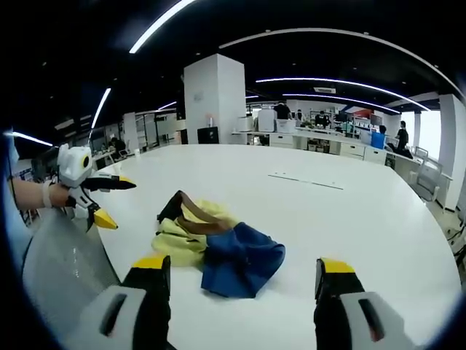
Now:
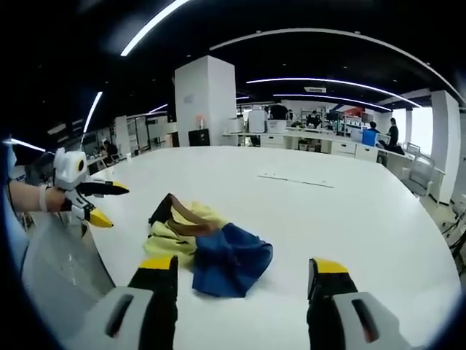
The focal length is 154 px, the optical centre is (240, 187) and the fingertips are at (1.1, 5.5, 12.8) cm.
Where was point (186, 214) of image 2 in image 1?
[197, 211]
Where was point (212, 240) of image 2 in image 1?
[223, 239]
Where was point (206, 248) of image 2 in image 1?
[217, 247]
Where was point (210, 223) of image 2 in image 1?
[221, 222]
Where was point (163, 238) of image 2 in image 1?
[172, 235]
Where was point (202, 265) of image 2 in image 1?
[212, 264]
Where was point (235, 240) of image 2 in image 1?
[246, 240]
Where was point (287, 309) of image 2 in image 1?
[297, 311]
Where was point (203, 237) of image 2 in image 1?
[214, 235]
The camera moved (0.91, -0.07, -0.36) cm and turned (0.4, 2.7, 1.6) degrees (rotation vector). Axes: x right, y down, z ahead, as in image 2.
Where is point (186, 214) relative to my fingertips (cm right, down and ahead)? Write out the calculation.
Same point in image 1: (197, 211)
Lens distortion: small
With the camera's turn undone = (197, 211) rotated by (-0.4, -2.7, -1.6) degrees = (190, 214)
Parallax in x = 190 - 186 = 4 px, too small to triangulate
Depth by eye ~ 25.5 cm
Right of the camera ~ -9.3 cm
Down from the camera ~ 4.7 cm
Offset = (right, down, depth) - fingertips = (-9.3, 4.7, 25.5) - (1.1, 5.5, 12.8) = (-10.4, -0.8, 12.7) cm
If I closed now, would that point be between the fingertips? no
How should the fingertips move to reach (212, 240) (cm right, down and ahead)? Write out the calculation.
Same point in image 1: (223, 239)
Lens distortion: small
With the camera's turn undone = (223, 239) rotated by (-0.4, -2.7, -1.6) degrees = (217, 241)
Parallax in x = 217 - 212 = 5 px, too small to triangulate
Depth by eye ~ 21.3 cm
Right of the camera ~ -4.1 cm
Down from the camera ~ 7.9 cm
Offset = (right, down, depth) - fingertips = (-4.1, 7.9, 21.3) - (1.1, 5.5, 12.8) = (-5.2, 2.4, 8.5) cm
If I closed now, would that point be between the fingertips? no
